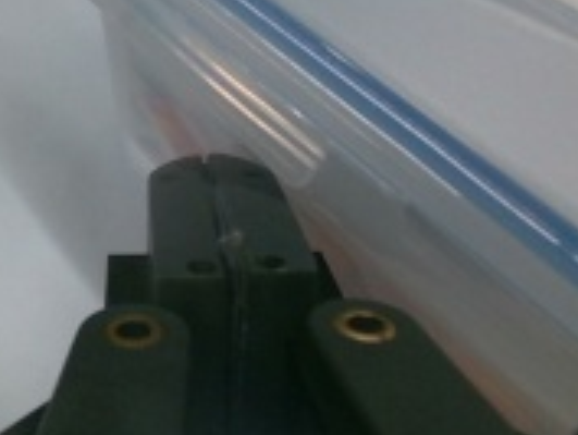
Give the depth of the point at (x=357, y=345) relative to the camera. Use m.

0.071

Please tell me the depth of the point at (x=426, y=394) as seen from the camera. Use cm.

6.5

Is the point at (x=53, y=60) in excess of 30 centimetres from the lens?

No.

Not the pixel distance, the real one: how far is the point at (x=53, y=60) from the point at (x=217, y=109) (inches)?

3.4

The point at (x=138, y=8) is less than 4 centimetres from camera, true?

No.

